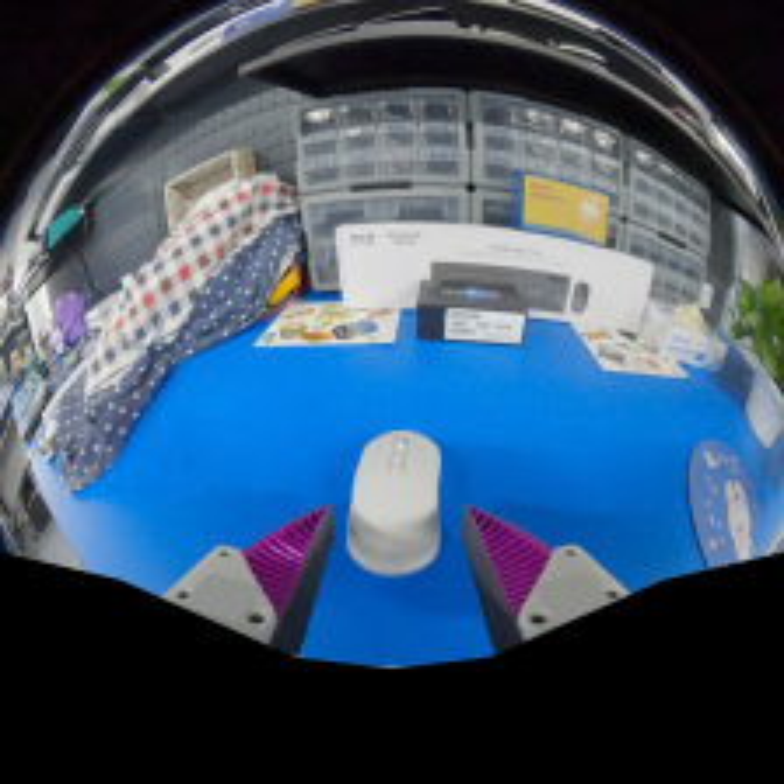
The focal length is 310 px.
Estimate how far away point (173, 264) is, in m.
0.34
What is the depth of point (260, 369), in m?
0.37
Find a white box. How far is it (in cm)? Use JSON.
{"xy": [383, 264], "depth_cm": 43.0}
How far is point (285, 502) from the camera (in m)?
0.22
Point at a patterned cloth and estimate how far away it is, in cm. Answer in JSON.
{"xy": [152, 306], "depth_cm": 33.3}
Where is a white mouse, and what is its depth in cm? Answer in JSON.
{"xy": [393, 519], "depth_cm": 17.9}
